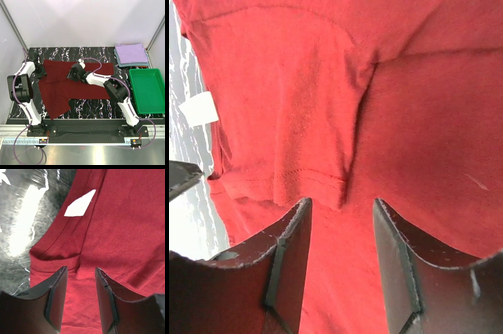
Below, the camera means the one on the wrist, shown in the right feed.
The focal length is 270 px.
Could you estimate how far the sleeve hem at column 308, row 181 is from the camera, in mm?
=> 202 mm
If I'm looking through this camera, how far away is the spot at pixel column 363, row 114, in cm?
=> 16.1 cm
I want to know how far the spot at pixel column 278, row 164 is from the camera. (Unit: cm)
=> 22.0 cm
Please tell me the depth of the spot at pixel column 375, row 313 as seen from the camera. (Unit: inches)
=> 7.5 in
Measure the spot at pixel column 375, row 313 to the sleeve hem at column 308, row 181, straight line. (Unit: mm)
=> 106 mm
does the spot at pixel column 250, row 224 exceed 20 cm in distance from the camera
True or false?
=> true
